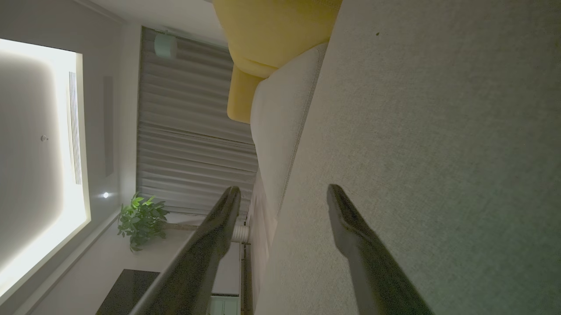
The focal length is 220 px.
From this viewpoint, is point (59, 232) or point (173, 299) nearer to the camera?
point (173, 299)

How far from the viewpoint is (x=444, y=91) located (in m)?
0.133

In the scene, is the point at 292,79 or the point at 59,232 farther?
the point at 59,232

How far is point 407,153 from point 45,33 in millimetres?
3249

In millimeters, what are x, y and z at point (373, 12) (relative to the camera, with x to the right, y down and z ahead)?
(102, -179, 231)

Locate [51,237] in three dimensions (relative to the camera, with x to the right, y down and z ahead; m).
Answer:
(-2.654, 0.722, 2.376)

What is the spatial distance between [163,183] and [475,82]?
447.7 centimetres

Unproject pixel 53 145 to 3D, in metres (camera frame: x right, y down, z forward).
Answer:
(-2.445, -0.326, 2.217)

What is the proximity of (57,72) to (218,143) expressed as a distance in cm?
218.0

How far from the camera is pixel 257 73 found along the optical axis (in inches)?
85.02

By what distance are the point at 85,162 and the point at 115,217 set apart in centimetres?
125.8

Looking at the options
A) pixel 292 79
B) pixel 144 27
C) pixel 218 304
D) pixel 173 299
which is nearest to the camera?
pixel 173 299

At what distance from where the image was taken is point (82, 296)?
7.537 feet

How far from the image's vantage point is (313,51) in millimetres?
583

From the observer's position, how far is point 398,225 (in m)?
0.150

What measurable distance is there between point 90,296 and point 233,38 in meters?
3.088

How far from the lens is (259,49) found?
102.2 centimetres

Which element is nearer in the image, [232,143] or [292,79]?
[292,79]

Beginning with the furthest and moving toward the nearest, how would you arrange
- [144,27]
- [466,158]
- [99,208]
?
[99,208]
[144,27]
[466,158]

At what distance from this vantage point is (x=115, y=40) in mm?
2953

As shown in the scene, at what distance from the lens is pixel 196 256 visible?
0.068 metres

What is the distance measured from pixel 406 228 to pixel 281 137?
1.837ft

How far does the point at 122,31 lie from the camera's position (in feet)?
9.851
